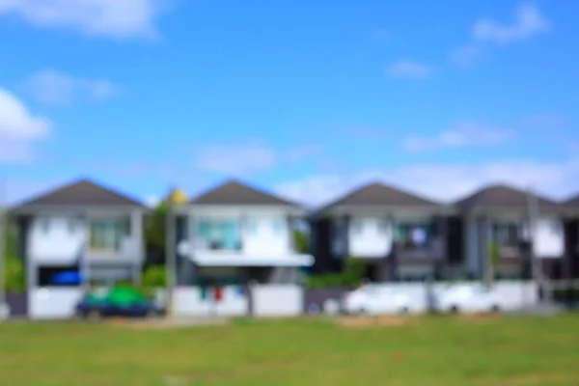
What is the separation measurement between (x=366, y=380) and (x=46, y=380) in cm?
559

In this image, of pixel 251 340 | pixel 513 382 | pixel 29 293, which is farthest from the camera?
pixel 29 293

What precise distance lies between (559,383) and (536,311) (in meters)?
27.5

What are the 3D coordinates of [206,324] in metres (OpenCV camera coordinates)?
(-3.05, 4.88, 32.16)

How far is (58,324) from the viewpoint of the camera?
109 feet

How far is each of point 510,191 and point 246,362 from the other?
39572mm

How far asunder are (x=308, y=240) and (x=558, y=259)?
19977 millimetres

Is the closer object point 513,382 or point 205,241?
point 513,382

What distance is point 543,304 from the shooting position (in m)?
45.7

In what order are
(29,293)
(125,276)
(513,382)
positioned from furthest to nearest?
(125,276) > (29,293) > (513,382)

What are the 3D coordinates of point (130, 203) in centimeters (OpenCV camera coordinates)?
(-902, 58, 4934)

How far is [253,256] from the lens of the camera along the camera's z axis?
50.2 metres

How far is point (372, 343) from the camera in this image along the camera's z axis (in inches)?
934

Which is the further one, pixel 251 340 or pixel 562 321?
pixel 562 321

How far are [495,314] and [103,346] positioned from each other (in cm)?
2053

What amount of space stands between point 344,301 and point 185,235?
13819 mm

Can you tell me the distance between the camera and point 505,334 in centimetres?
2578

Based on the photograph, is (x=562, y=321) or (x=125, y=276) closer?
(x=562, y=321)

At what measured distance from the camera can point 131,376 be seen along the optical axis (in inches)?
624

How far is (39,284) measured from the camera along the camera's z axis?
162 ft

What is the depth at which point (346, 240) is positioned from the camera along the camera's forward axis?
52031 mm

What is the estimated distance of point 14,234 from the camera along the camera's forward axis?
58.8m

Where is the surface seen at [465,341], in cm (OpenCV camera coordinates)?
(484, 407, 2386)
